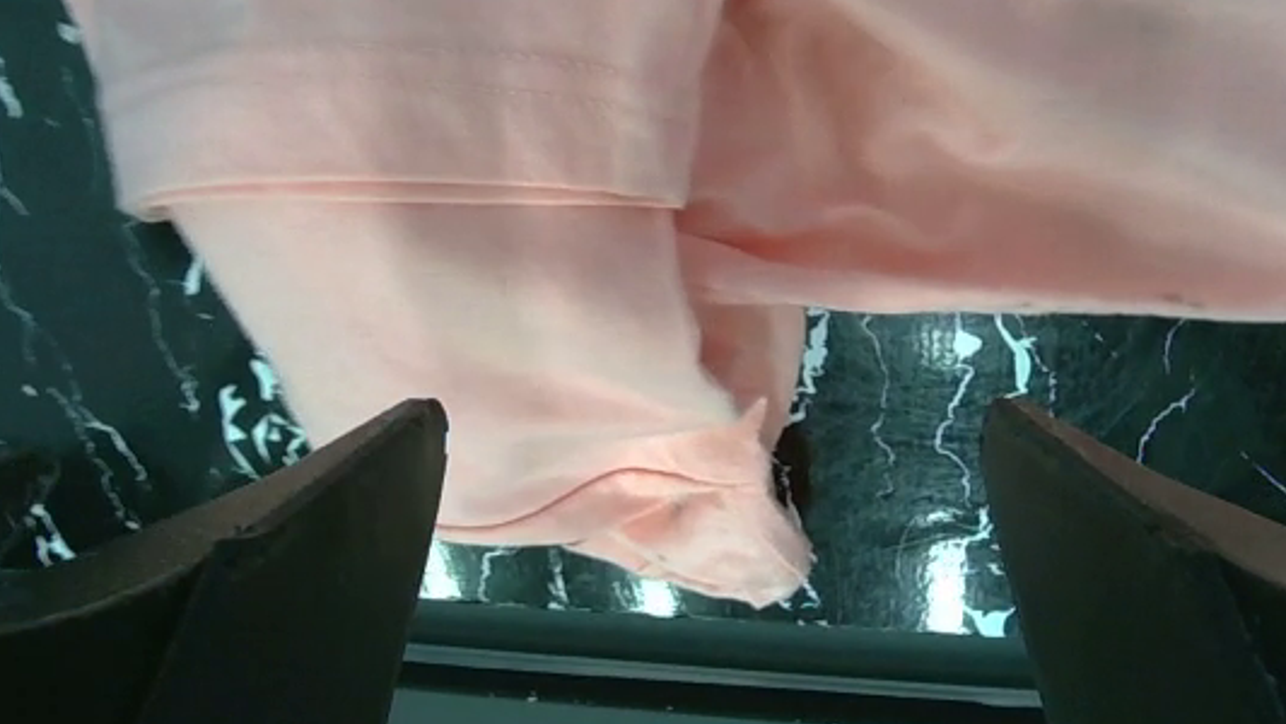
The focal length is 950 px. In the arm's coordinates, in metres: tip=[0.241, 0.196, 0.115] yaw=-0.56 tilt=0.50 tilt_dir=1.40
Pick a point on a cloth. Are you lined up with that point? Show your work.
Cloth: pixel (536, 51)
Going straight down, the gripper lands at: (766, 293)
Offset right in the image ≈ -0.040 m
Offset up in the image ≈ 0.051 m
Image right, in the arm's axes = (cos(yaw), sin(yaw)) = (cos(-0.56), sin(-0.56)) = (0.847, -0.531)
Image up, in the arm's axes = (-sin(yaw), cos(yaw)) = (0.531, 0.847)
Move = offset right * image right + offset up * image up = -0.040 * (0.847, -0.531) + 0.051 * (0.531, 0.847) = (-0.007, 0.064) m
Target = tip + move = (0.241, 0.196) + (-0.007, 0.064) = (0.234, 0.260) m
Distance to move = sqrt((-0.007)^2 + 0.064^2) = 0.064 m
Lined up (within 0.02 m)? 0.064 >= 0.02, so no
